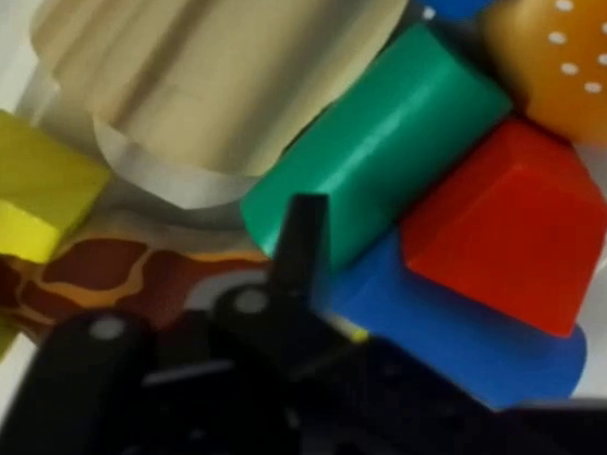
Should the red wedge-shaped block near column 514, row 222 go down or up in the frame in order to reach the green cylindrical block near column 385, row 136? up
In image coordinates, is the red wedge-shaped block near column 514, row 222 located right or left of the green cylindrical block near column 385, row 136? right
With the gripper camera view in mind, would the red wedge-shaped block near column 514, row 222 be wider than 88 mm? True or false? false
